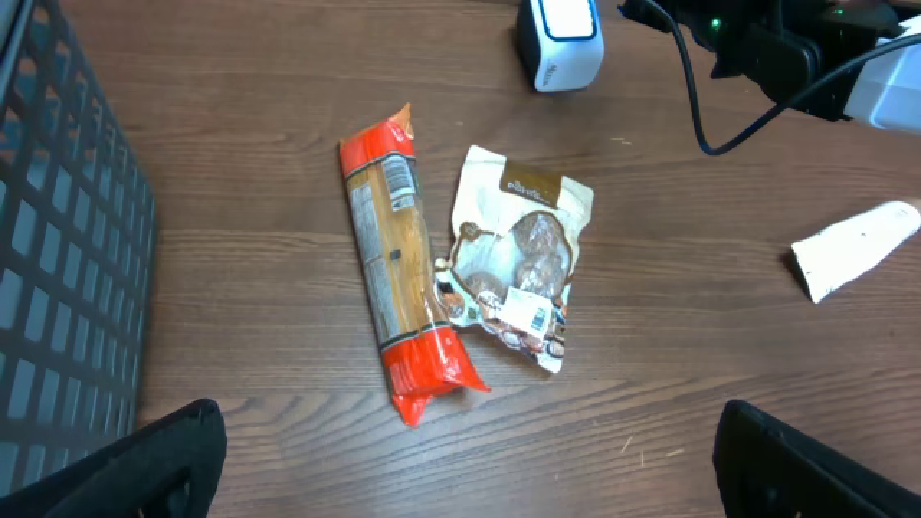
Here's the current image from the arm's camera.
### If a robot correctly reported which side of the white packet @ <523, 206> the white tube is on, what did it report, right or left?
right

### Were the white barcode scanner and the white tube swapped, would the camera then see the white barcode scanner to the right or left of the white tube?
right

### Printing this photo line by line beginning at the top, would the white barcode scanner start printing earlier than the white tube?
yes

